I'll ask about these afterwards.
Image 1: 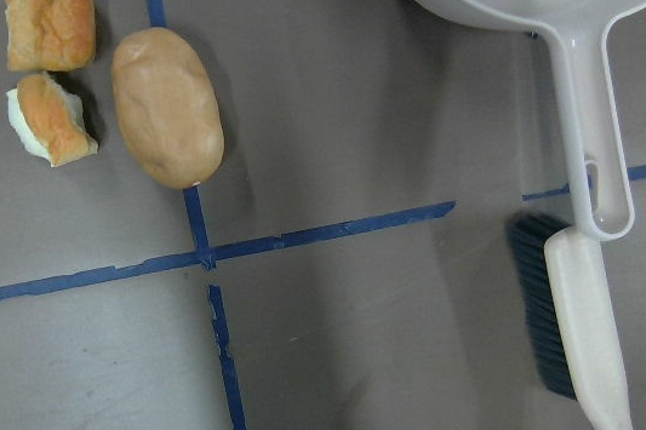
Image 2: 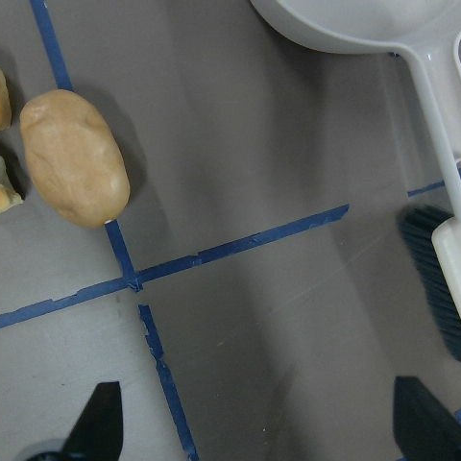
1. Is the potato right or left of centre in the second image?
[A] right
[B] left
[B]
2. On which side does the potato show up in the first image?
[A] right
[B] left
[B]
